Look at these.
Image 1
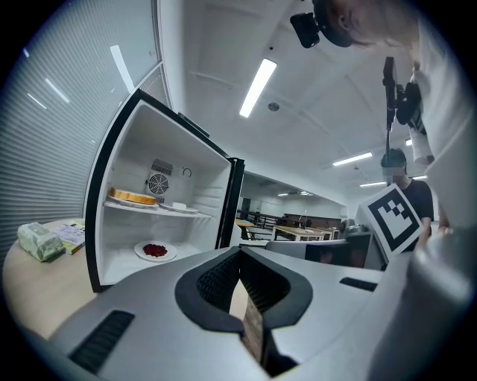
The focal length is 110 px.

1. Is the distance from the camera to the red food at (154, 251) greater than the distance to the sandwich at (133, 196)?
yes
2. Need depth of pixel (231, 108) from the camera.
2.45 m
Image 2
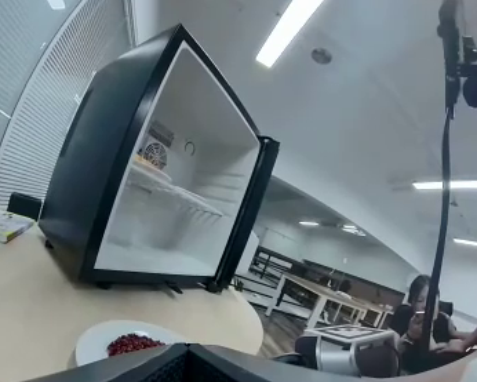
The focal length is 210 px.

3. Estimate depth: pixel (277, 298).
3.28 m
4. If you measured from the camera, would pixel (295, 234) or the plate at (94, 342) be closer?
the plate at (94, 342)
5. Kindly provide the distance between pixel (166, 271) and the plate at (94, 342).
0.27 m
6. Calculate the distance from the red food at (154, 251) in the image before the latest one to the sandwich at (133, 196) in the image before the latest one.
0.22 m
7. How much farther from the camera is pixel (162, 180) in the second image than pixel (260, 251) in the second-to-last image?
0.30 m
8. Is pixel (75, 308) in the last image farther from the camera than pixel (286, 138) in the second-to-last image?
no
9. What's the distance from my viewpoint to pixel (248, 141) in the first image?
3.16 m
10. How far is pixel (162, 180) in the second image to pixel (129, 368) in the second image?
0.38 m
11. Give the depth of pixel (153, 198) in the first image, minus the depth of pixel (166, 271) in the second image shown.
-0.09 m
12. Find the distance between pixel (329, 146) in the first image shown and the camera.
3.16 m
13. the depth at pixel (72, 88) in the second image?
1.07 m
